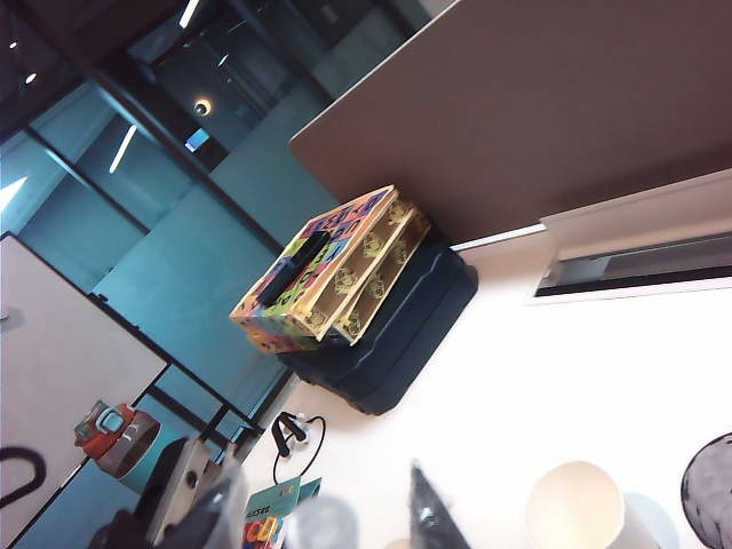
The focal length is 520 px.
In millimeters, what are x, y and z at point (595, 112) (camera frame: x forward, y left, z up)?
(589, -251, 180)

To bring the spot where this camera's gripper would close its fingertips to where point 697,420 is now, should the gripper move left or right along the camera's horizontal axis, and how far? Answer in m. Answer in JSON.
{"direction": "right", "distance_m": 0.274}

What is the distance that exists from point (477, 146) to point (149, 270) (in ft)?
8.292

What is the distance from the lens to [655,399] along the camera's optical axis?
46.7cm

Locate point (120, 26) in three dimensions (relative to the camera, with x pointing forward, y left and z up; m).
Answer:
(2.824, 1.362, 1.331)

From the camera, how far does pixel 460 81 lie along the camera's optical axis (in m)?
0.649

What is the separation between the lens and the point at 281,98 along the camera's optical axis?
3202 mm

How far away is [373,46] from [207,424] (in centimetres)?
259.7

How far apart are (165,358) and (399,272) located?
6.363 feet

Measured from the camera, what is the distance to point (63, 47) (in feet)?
8.876

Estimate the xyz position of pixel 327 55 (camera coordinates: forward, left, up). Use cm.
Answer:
(334.2, 28.8, 139.3)

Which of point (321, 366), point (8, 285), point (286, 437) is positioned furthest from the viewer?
point (8, 285)

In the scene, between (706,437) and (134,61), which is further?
(134,61)

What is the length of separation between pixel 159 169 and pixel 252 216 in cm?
55.9

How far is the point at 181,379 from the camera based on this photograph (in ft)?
9.393

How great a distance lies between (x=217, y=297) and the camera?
2.990m

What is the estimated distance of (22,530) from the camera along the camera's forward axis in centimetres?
209.8

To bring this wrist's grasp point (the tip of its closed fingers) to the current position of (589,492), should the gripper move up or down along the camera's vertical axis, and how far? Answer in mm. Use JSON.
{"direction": "down", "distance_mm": 122}

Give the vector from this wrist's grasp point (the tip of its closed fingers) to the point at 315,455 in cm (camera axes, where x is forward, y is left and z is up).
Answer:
(71.5, 8.1, -24.7)

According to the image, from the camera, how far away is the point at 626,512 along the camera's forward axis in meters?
0.330

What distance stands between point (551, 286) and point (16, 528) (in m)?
2.417

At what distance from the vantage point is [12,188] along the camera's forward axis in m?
2.607

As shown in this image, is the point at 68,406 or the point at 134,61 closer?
the point at 68,406

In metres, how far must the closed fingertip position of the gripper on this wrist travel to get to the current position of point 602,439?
0.453

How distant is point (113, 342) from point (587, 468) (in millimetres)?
2367

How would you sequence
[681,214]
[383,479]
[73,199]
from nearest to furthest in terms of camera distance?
[681,214] < [383,479] < [73,199]

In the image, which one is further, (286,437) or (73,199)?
(73,199)
